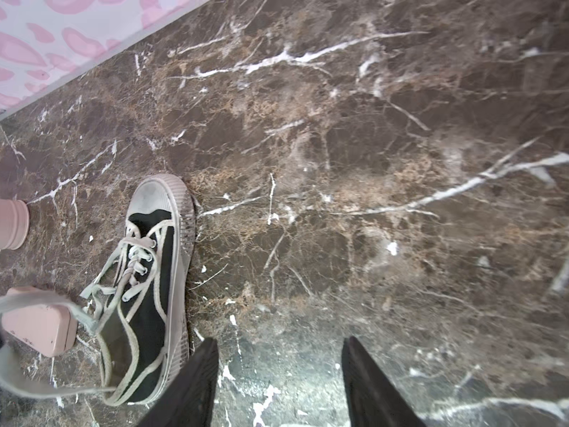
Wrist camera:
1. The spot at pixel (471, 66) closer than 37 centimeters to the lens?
yes
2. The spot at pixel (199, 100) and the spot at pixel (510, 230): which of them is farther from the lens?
The spot at pixel (199, 100) is farther.
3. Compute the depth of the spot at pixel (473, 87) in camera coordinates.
Roughly 21.3 centimeters from the viewpoint.
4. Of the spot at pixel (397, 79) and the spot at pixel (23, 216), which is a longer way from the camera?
The spot at pixel (23, 216) is further away.
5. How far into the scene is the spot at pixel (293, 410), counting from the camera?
It's about 24.4 centimeters away.
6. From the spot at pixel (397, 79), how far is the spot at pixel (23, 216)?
roughly 66.0 centimeters
